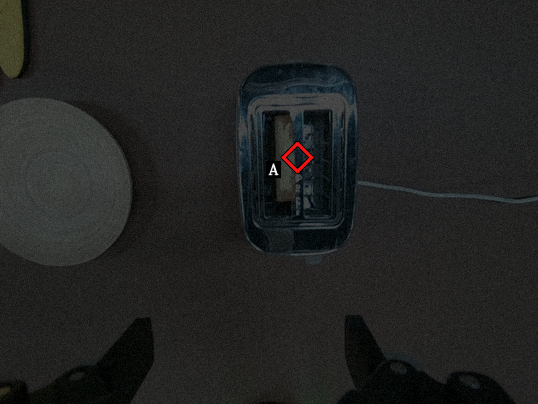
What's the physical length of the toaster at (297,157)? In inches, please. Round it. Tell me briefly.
Roughly 10in at its longest.

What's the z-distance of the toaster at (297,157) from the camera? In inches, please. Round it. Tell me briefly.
Maybe 16in.

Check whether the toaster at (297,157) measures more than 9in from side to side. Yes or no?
no

